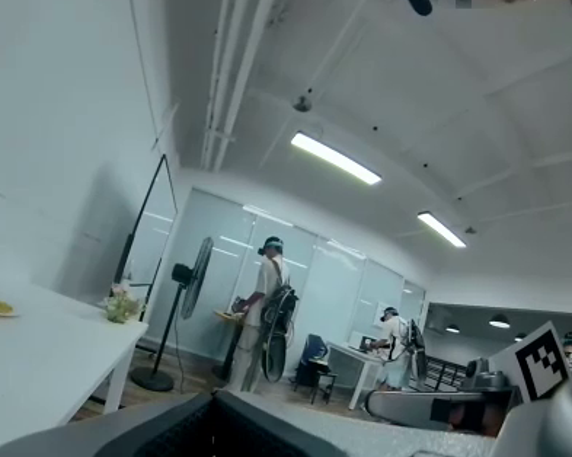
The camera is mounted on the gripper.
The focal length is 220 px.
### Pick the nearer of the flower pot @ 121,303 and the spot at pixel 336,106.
The flower pot @ 121,303 is nearer the lens.

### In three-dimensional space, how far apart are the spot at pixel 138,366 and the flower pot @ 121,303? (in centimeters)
174.2 cm

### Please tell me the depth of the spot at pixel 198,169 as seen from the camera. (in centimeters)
Roughly 356.7 cm.

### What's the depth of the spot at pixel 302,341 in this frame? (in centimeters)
The camera is 352.1 cm from the spot at pixel 302,341.

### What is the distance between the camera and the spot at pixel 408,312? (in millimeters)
Somewhere near 4744 mm.

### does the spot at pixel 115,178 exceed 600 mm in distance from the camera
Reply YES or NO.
YES.

